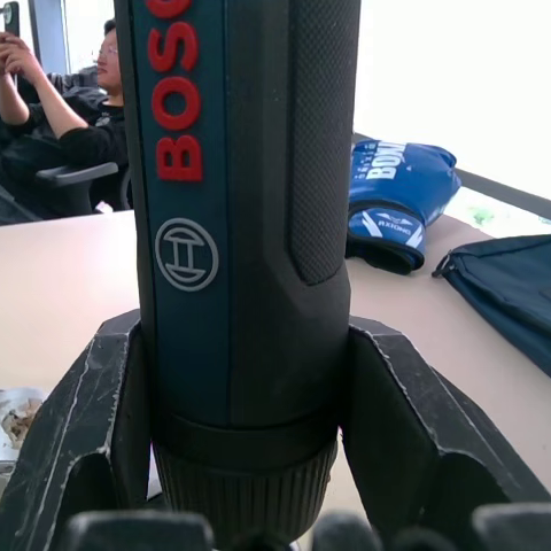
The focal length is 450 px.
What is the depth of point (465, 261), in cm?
53.4
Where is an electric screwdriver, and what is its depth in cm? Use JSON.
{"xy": [239, 85], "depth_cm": 5.9}
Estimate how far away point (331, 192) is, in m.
0.067
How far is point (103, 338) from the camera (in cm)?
7.9
